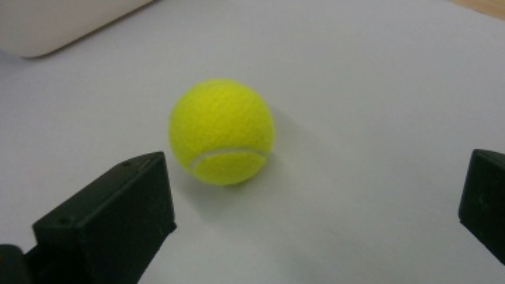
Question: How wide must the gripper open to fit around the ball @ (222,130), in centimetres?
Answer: Approx. 6.3 centimetres.

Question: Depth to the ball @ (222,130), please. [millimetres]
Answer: Approx. 168 millimetres.

